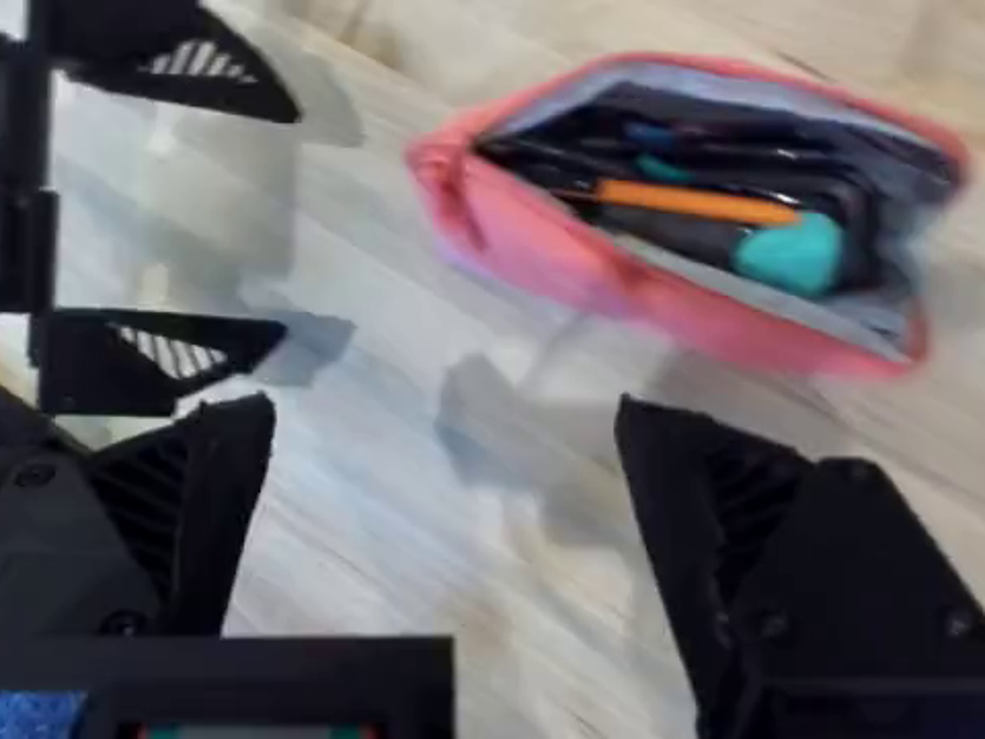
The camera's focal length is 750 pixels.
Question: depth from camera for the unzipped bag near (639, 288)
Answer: 30 cm

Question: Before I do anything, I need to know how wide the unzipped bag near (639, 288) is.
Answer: 11 cm

